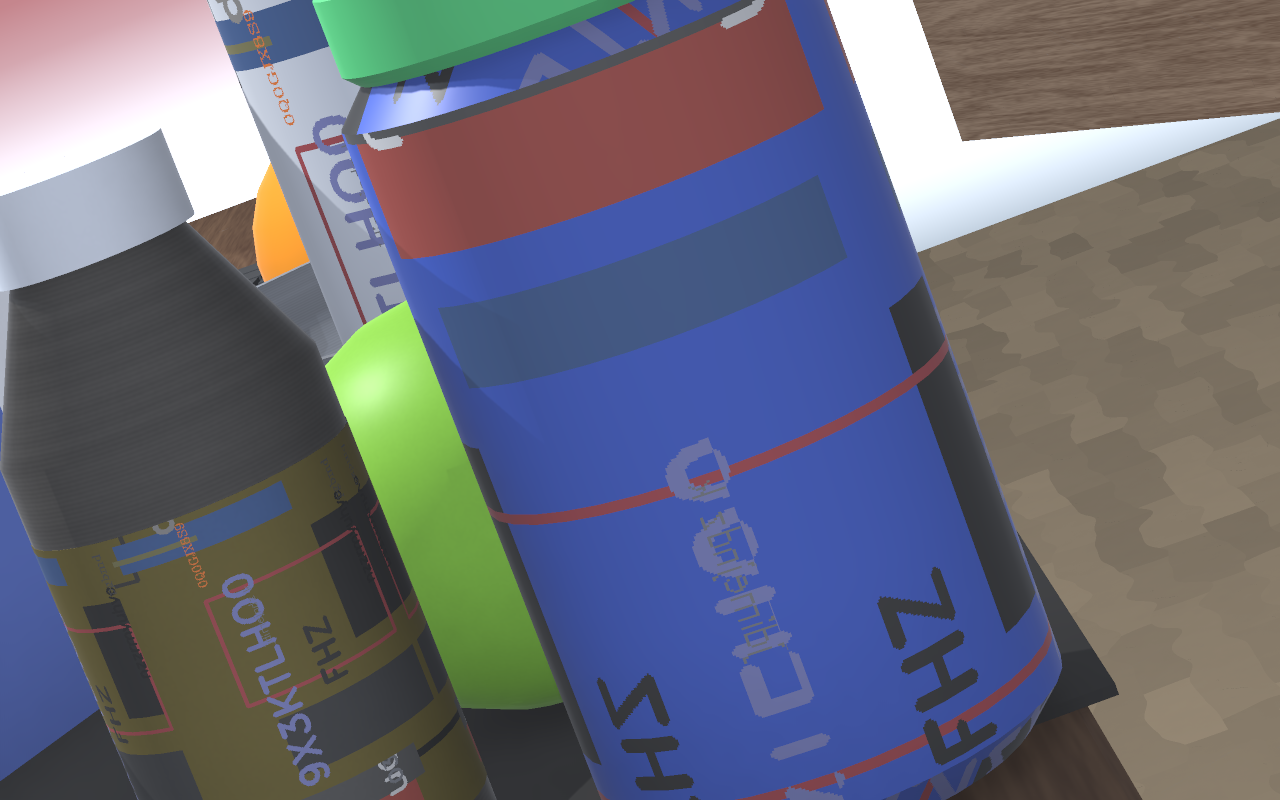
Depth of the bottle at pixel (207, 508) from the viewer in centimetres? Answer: 46.8 centimeters
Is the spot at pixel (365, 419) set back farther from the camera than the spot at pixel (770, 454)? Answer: yes
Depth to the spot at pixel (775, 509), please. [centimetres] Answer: 44.9 centimeters
